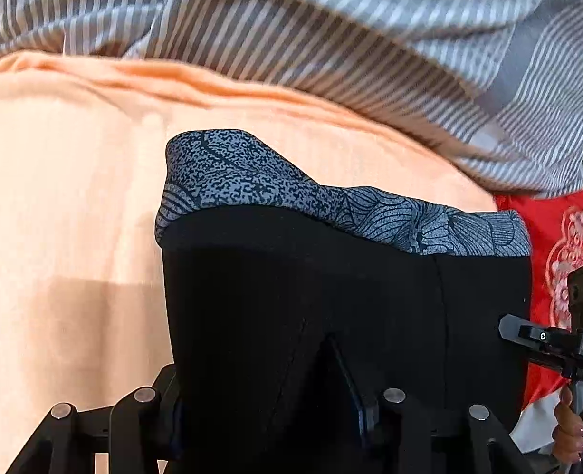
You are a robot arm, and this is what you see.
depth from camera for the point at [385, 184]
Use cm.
31.9 cm
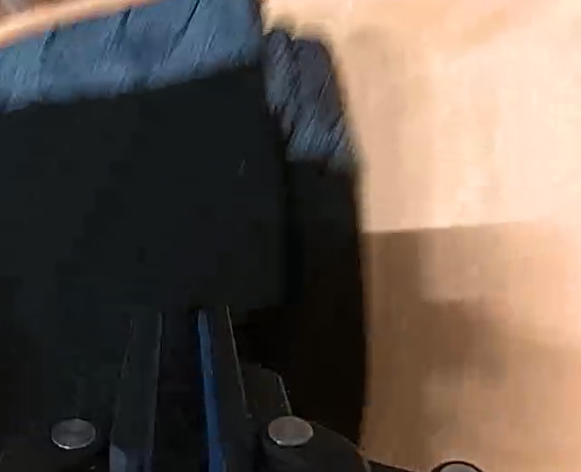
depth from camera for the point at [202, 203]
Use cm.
15.5 cm
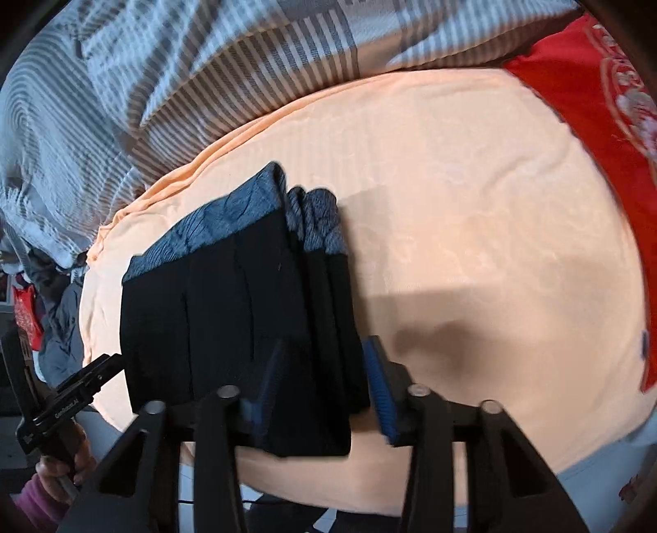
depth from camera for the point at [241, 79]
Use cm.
21.4 cm
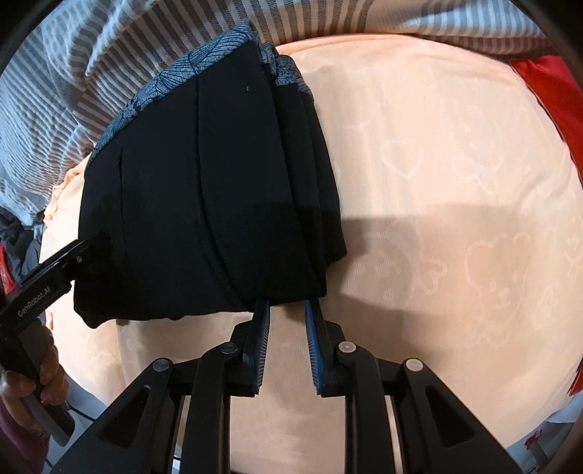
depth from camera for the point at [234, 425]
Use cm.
14.0 cm
